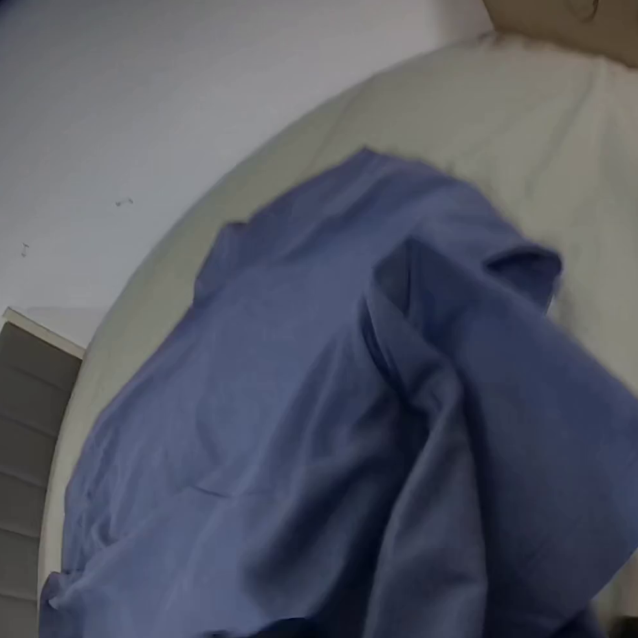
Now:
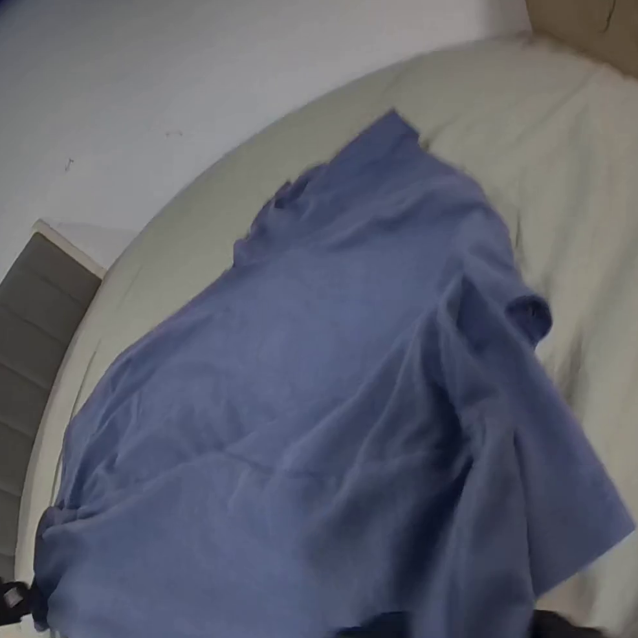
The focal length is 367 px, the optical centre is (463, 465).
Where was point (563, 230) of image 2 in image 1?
out of view
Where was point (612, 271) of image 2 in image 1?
out of view
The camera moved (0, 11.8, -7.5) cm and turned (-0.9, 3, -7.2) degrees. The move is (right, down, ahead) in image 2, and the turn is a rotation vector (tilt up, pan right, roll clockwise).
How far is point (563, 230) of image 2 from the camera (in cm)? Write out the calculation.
Match in image 1: out of view, so can't triangulate
Estimated depth ≈ 18.5 cm
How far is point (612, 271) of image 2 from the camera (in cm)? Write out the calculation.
Match in image 1: out of view, so can't triangulate
Estimated depth ≈ 16.9 cm
